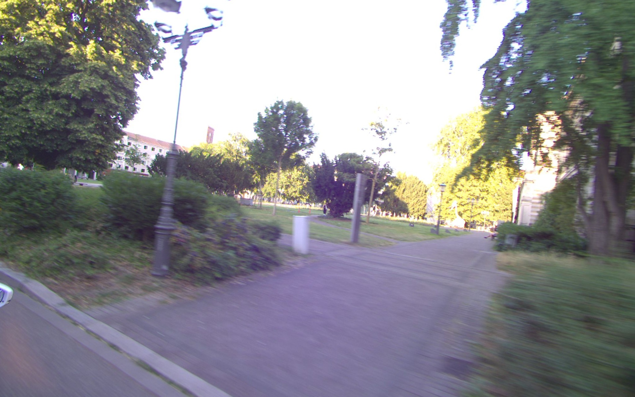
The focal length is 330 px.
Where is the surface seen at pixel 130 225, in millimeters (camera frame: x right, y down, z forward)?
(-3238, 301, 5613)

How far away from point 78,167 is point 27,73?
5962 mm

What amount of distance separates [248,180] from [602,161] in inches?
1159

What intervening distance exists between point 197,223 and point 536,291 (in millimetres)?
5356

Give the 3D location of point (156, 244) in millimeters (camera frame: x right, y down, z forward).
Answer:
(-2898, 647, 5835)

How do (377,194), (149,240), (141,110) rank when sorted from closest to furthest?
(149,240) < (141,110) < (377,194)

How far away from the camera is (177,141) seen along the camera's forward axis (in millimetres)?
4939

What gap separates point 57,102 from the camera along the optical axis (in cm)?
2080

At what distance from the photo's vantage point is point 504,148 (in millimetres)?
9544

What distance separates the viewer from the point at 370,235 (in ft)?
49.0

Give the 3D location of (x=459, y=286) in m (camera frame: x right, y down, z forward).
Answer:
(2.73, 1.48, 6.33)

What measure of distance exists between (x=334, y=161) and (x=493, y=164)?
58.3 ft

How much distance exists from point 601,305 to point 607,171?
27.5 feet

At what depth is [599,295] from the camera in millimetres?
2775

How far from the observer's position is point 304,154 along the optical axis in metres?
21.8

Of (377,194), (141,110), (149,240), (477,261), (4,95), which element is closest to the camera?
(149,240)

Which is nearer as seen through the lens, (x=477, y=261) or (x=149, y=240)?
(x=149, y=240)

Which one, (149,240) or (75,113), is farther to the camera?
(75,113)

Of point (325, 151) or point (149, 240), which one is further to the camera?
point (325, 151)

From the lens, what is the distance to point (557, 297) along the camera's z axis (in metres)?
2.80

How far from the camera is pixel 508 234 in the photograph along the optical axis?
1473cm

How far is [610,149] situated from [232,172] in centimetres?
3115

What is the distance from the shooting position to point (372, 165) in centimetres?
2427
